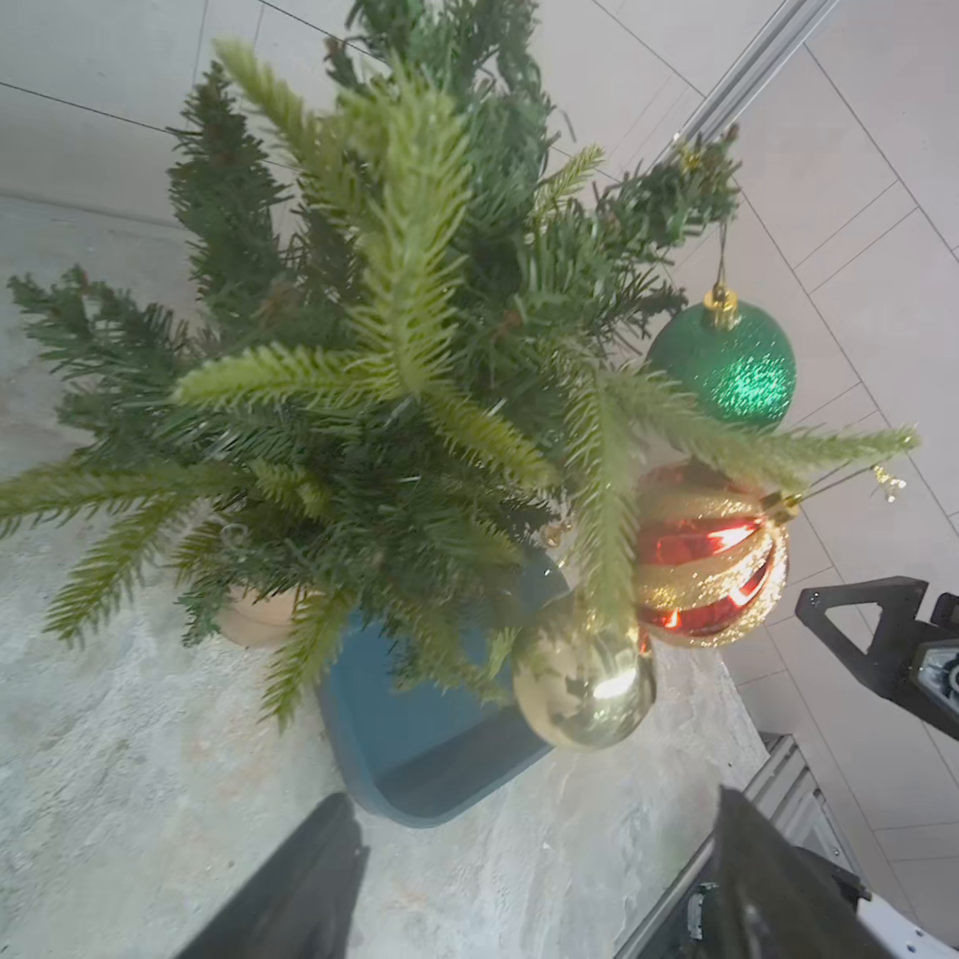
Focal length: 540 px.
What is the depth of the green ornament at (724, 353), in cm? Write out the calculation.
Real size ≈ 5.1 cm
Edge pixels: (681, 313), (787, 410)
Size in the image = sqrt((787 - 681)^2 + (410 - 313)^2) = 144 px
Depth = focal length * real size / size in the image = 540 * 5.1 / 144 = 19.1 cm
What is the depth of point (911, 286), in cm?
59.5
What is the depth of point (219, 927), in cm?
6.3
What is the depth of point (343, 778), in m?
0.375
